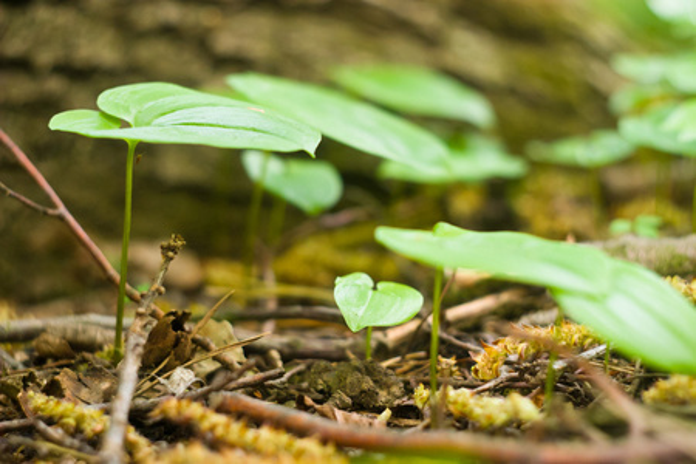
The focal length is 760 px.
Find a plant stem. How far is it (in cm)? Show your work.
Position in the image: (124, 251)
Endpoints: (118, 358), (132, 141)
Apparent size = √((132 - 118)² + (358 - 141)²) = 217 px
Physical size ≈ 6.0 cm
Distance from the camera = focal length · physical size / apparent size = 760 · 6.0 / 217 = 21.0 cm
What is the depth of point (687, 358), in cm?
14.8
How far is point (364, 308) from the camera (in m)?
0.194
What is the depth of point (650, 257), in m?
0.256
